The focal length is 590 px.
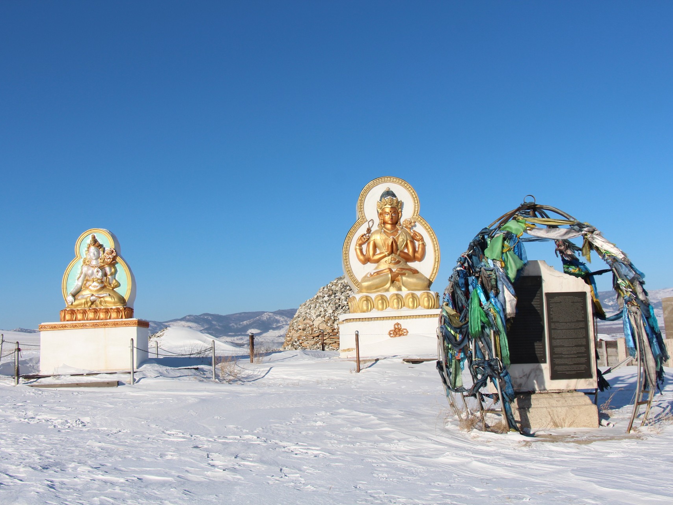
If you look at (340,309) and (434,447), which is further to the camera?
(340,309)

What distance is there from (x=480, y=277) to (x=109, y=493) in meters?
4.88

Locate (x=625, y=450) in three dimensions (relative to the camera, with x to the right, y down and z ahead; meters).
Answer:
(3.04, 2.08, 6.18)

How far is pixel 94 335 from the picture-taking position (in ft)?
47.8

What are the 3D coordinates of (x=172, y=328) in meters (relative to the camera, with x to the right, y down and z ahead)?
(-8.09, 3.73, 28.90)

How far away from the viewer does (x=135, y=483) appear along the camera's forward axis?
4778mm

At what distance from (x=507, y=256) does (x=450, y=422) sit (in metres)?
2.30

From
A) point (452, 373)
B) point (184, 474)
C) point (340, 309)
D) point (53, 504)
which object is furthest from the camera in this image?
point (340, 309)

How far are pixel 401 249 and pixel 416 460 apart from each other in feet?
45.7

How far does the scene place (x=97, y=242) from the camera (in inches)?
610

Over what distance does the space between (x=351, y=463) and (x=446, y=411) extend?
10.6 ft

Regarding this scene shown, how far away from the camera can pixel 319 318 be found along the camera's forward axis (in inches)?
1129

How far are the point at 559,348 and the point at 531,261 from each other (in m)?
1.21

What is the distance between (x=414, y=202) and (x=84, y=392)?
495 inches

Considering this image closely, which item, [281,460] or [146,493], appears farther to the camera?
[281,460]

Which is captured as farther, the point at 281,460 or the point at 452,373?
the point at 452,373

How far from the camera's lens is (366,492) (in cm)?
468

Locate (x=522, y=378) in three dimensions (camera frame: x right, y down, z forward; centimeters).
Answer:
(247, 168, 780)

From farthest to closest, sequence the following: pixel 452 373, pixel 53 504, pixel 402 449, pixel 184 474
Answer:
pixel 452 373, pixel 402 449, pixel 184 474, pixel 53 504

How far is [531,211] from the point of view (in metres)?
8.11

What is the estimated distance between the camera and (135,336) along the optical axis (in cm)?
1447

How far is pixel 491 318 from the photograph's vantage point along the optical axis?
23.6ft

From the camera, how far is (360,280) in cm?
1947
